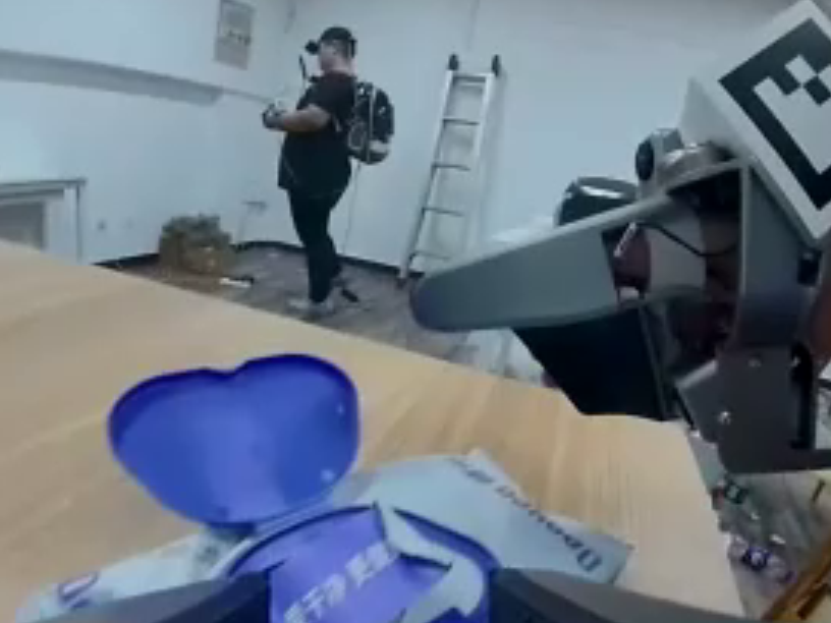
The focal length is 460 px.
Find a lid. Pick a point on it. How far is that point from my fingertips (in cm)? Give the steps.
Where the fingertips would meet: at (410, 562), depth ≈ 11.0 cm
Lid: at (233, 432), depth ≈ 18.3 cm
Forward = object depth - fingertip depth = 18.3 - 11.0 = 7.3 cm
Right of the fingertips ≈ -6.7 cm
Down from the fingertips ≈ -2.0 cm
Distance = sqrt(forward^2 + right^2 + down^2) = sqrt(7.3^2 + (-6.7)^2 + (-2.0)^2) = 10.1 cm
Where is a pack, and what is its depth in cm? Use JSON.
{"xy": [475, 514], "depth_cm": 18.5}
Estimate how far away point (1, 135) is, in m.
2.116
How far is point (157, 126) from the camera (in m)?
3.108
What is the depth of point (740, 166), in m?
0.110
